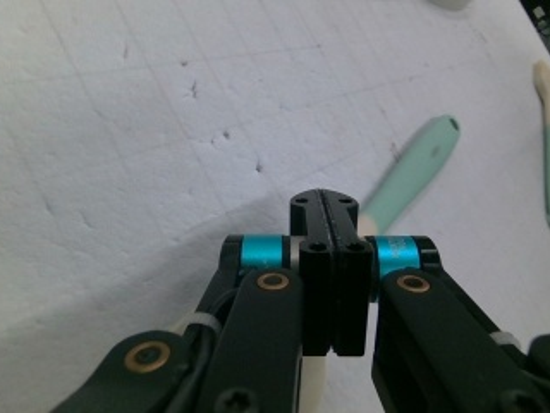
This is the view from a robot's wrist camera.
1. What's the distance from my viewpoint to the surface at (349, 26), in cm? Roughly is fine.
18
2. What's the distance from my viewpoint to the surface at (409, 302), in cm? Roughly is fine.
6
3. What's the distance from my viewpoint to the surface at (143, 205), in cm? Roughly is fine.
9
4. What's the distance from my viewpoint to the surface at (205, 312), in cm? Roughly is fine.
7
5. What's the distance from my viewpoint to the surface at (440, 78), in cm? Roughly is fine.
22
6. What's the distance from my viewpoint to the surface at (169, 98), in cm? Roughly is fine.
11
